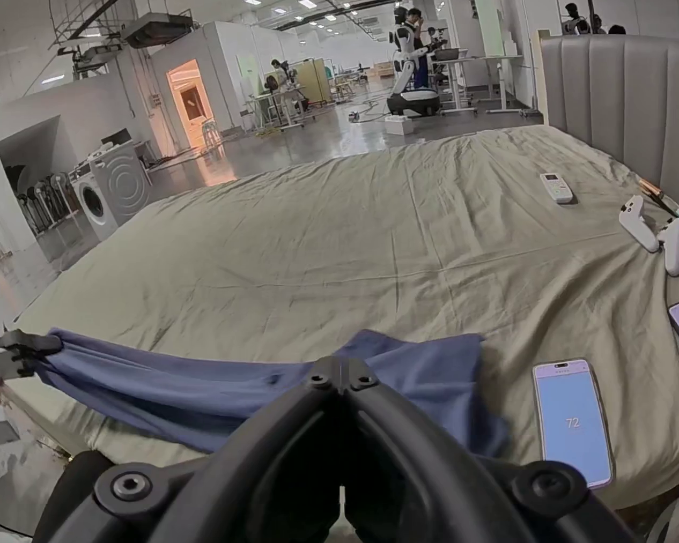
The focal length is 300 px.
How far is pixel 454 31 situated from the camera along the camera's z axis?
410.2cm

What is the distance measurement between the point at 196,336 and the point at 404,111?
393.6cm

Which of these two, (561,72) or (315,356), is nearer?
(315,356)

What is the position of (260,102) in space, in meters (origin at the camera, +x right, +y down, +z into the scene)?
(-1.804, -3.780, 5.993)

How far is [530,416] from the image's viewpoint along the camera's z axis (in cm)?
25.4

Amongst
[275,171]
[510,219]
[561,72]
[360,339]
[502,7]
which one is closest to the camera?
[360,339]

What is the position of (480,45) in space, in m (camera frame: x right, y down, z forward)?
(2.585, -3.983, 4.044)

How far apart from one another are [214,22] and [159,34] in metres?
1.35

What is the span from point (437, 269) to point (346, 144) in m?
3.24

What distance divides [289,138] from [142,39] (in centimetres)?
468.2

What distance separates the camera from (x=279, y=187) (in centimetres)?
99.4

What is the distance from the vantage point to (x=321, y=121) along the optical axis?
16.716ft

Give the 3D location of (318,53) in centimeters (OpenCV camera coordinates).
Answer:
(-52.7, -523.7, 605.8)

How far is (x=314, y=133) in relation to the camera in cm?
437.5

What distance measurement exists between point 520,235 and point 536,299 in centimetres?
16.3

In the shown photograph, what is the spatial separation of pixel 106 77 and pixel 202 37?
9.054 feet

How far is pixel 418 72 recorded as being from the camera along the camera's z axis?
341.5 cm

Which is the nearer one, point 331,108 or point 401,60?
point 401,60

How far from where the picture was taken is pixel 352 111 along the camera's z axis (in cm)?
510.3

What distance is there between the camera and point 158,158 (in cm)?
640.9

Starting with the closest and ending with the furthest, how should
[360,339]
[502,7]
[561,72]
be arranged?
[360,339]
[561,72]
[502,7]

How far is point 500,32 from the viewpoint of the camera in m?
2.51

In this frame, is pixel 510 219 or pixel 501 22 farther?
pixel 501 22
